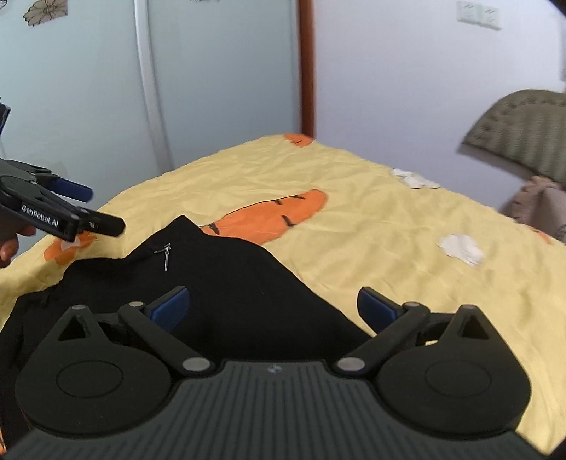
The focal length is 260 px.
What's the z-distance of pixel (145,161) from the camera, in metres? Pixel (145,161) sits about 0.720 metres away.
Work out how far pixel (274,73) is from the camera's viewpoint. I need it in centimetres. That's 98.8 centimetres.
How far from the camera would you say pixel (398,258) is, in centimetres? Around 28.5 centimetres.
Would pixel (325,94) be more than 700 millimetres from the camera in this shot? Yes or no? yes
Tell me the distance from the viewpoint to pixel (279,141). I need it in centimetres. Approximately 61.6 centimetres.
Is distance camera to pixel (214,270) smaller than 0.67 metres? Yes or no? yes
